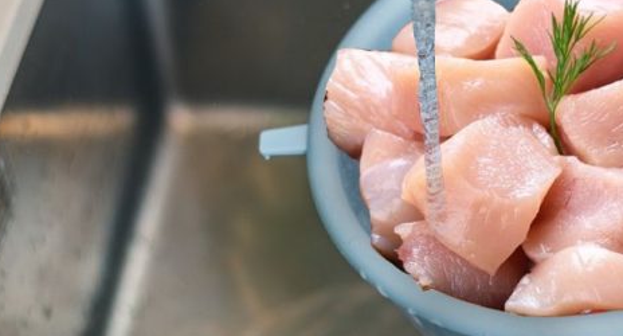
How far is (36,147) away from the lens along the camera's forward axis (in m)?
1.00

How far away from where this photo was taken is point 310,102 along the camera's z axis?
1.23 meters

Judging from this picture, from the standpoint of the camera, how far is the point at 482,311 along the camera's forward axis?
741mm

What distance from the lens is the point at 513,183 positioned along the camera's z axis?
0.76 meters

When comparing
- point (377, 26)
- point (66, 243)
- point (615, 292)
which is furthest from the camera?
point (66, 243)

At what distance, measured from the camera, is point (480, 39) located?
0.85 meters

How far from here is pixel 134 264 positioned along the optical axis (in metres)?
1.16

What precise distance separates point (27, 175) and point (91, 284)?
15cm

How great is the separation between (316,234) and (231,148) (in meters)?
0.11

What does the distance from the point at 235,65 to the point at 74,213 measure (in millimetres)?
212

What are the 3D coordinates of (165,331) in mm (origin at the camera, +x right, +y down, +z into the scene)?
(-104, 117, 1122)

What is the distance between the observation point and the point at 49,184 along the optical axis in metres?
1.03

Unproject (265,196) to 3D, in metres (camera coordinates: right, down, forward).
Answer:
(-0.04, 0.02, 1.20)

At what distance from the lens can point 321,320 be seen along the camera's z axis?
3.68 ft

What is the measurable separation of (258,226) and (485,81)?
40 centimetres

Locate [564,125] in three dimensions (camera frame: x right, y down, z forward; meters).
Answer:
(0.13, -0.02, 0.80)

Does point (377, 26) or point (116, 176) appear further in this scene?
point (116, 176)

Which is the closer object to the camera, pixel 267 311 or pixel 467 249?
pixel 467 249

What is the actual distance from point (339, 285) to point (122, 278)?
160 millimetres

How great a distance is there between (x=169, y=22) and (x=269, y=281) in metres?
0.23

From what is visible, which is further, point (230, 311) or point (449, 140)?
point (230, 311)

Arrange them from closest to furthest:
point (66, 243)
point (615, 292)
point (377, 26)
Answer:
point (615, 292)
point (377, 26)
point (66, 243)

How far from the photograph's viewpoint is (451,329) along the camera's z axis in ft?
2.45
